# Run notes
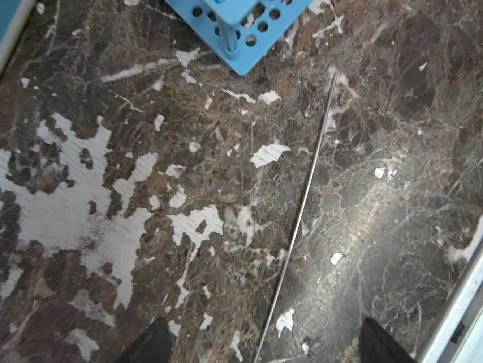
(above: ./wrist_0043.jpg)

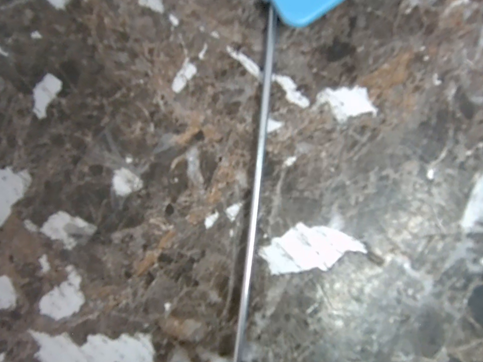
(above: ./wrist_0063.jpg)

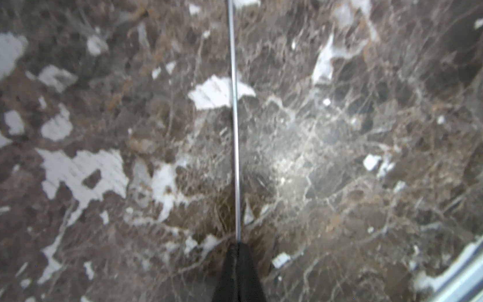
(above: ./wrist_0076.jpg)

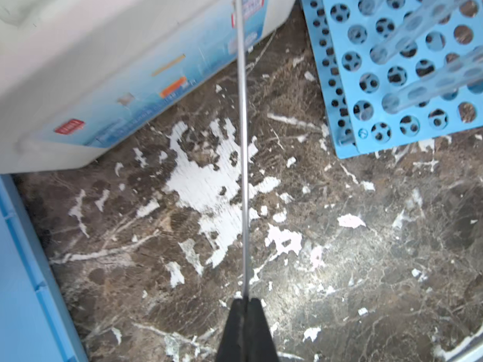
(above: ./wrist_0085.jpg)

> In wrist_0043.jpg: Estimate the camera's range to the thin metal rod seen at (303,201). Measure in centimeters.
16.8 cm, roughly.
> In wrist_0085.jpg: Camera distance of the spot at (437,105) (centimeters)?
The depth is 20.7 cm.
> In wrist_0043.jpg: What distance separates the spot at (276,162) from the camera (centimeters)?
17.2 cm, roughly.
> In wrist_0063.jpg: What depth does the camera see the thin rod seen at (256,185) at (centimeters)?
9.1 cm, roughly.
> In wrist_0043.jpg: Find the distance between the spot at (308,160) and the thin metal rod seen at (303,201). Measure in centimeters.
That's roughly 2.8 cm.
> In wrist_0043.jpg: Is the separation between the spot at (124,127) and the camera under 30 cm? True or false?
true
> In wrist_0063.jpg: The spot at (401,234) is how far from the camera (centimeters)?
About 9.3 cm.
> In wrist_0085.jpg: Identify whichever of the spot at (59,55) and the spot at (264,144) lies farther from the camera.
The spot at (264,144) is further.
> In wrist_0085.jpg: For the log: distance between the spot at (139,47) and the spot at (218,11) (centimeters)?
I'd say 5.4 cm.
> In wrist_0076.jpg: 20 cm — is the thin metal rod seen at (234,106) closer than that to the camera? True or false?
true
